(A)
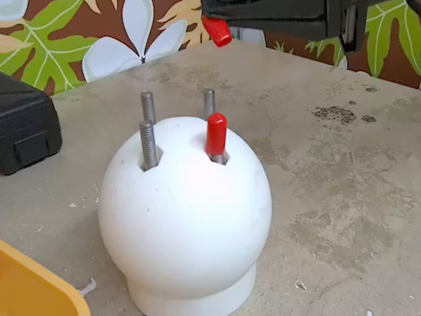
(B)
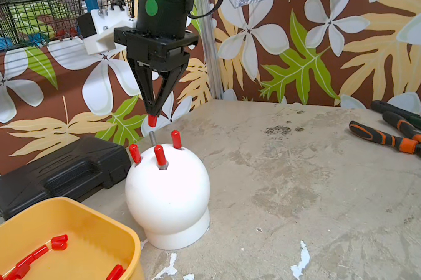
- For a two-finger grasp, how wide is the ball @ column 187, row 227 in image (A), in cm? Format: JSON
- {"result_cm": 10.9}
